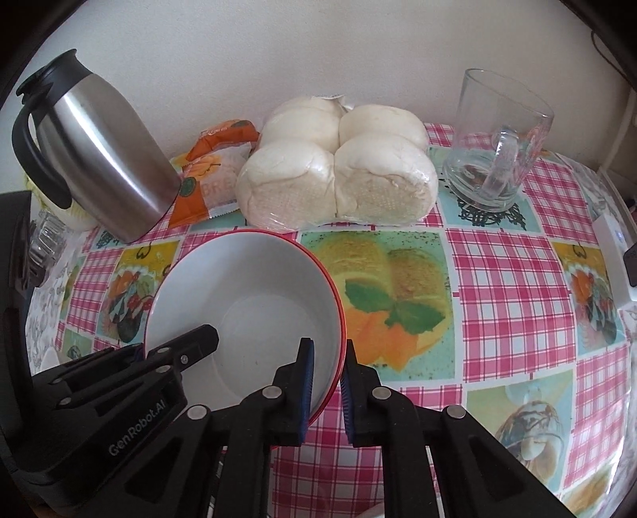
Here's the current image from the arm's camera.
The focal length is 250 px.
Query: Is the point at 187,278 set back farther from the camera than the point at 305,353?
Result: Yes.
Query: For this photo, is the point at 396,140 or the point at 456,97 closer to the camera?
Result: point at 396,140
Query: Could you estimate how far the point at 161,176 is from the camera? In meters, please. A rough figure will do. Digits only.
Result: 0.23
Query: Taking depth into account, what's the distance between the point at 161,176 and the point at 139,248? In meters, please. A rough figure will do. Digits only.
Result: 0.09
